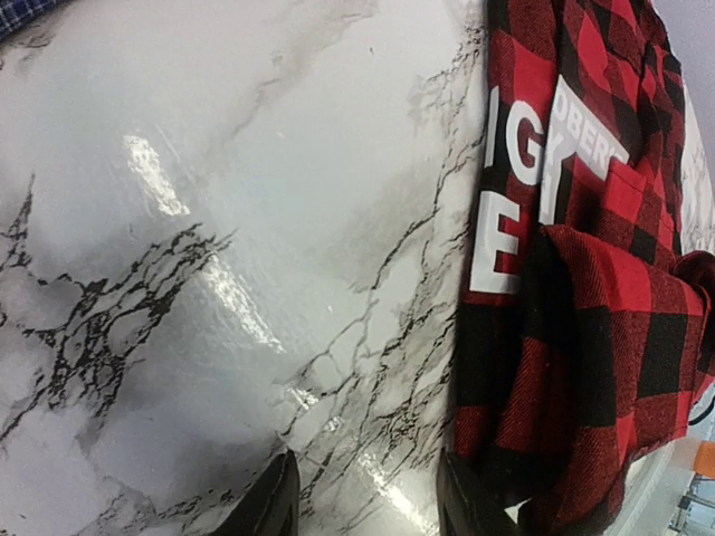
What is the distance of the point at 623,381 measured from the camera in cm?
10.8

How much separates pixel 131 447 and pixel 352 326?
0.08 m

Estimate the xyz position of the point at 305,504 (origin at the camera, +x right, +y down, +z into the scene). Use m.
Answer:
(-0.020, 0.077, 0.110)

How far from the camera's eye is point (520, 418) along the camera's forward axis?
0.11 meters

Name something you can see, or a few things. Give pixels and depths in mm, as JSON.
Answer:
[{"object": "red shirt", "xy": [581, 280], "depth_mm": 113}]

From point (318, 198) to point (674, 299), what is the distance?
0.16 m

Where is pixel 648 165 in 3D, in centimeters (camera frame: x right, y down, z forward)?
(16.2, -6.2, 16.7)

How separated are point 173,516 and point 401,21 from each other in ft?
0.60

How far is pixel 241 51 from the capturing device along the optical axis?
9.2 cm

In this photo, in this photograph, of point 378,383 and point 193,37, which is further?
point 378,383

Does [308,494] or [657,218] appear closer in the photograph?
[308,494]

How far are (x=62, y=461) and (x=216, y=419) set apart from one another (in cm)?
5.0

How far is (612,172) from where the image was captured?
13.7 centimetres

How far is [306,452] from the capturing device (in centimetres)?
10.9

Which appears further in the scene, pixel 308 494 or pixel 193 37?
pixel 308 494

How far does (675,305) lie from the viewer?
0.13 m

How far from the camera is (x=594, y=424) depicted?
9.7 centimetres

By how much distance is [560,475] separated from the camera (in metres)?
0.10
